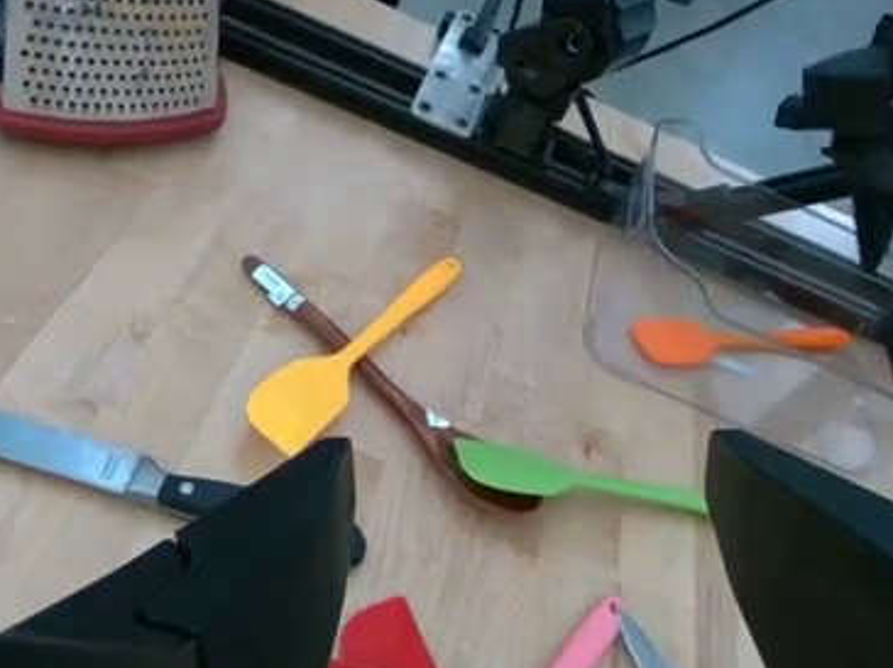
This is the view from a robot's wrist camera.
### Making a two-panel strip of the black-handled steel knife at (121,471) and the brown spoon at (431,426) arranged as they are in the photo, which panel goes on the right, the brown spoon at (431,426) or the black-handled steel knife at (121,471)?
The brown spoon

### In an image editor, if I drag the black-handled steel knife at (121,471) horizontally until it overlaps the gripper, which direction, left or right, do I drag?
Right

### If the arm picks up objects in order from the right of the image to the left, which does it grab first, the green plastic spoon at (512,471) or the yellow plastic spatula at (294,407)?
The green plastic spoon

